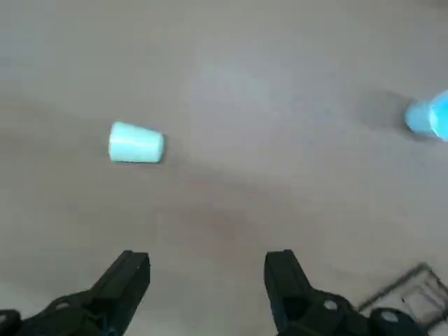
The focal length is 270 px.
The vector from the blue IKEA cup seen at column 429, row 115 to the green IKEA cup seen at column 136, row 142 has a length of 50 cm.
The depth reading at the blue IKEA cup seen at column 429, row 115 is 45 cm.
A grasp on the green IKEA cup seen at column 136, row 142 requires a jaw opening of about 7 cm.
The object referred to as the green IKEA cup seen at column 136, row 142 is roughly 10 cm long.
